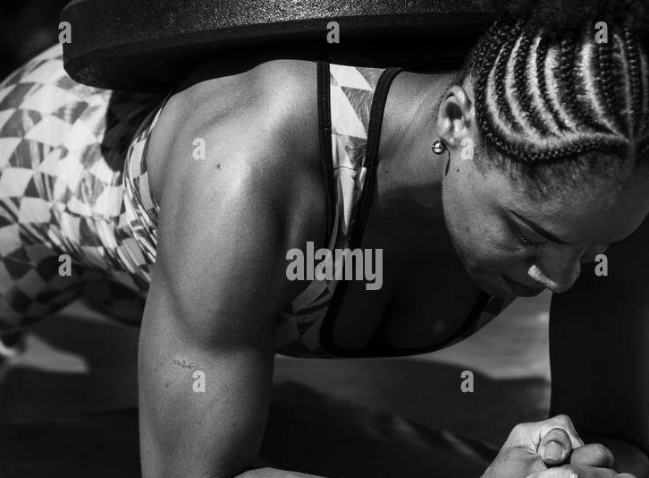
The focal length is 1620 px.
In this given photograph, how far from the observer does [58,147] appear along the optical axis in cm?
173

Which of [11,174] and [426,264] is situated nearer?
[426,264]

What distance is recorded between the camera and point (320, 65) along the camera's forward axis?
1359 millimetres

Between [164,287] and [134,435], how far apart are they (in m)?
0.59

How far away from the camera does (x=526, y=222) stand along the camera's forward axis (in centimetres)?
122

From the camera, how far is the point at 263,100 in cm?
133

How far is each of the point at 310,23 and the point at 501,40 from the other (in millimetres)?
186

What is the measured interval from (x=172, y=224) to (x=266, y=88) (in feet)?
0.46

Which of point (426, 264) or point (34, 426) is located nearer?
point (426, 264)

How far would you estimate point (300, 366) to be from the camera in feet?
7.83

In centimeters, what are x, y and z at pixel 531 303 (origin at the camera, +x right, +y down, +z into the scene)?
(36, 11, 283)

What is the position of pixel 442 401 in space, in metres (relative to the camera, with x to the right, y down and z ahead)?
(0.16, 0.22, 2.15)

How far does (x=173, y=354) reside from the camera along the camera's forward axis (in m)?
1.29

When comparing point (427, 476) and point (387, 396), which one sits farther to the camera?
point (387, 396)

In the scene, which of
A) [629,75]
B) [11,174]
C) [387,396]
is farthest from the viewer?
[387,396]

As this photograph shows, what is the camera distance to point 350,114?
134cm

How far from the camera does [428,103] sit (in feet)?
4.41

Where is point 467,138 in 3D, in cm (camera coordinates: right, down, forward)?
(11, -8, 124)

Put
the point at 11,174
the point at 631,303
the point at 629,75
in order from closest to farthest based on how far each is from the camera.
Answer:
the point at 629,75 → the point at 631,303 → the point at 11,174

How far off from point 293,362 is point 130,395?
1.00 ft

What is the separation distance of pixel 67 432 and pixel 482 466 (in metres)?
0.49

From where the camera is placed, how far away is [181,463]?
1308 millimetres

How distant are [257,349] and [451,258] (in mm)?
278
